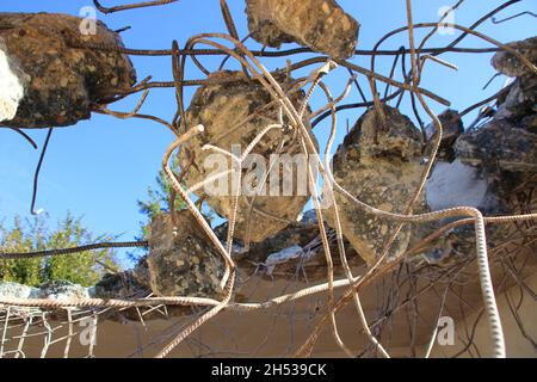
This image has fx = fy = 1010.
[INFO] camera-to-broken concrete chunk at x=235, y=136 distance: 175 centimeters
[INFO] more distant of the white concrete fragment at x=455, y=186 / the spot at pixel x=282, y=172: the white concrete fragment at x=455, y=186
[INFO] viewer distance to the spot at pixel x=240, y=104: 174 centimeters
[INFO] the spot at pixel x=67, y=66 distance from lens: 174 centimeters
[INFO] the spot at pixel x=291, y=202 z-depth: 180 centimeters
